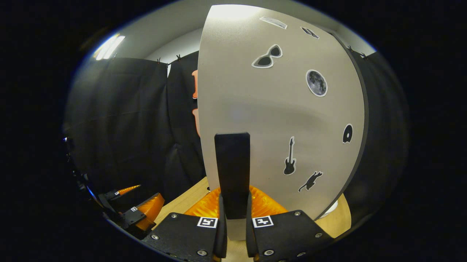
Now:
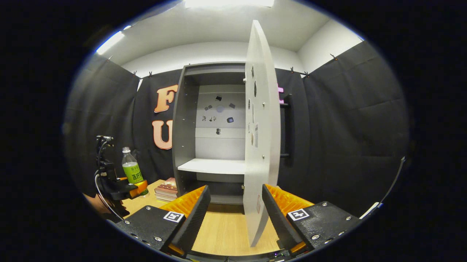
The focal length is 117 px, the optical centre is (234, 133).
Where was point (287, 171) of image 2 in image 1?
hidden
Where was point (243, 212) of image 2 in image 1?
hidden
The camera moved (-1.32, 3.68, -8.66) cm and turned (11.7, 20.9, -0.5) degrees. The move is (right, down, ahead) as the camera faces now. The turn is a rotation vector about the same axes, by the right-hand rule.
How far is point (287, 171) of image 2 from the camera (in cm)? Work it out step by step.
Same point in image 1: hidden, so can't triangulate
Estimated depth: about 95.8 cm
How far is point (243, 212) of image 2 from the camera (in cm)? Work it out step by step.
Same point in image 1: hidden, so can't triangulate
Estimated depth: about 49.3 cm
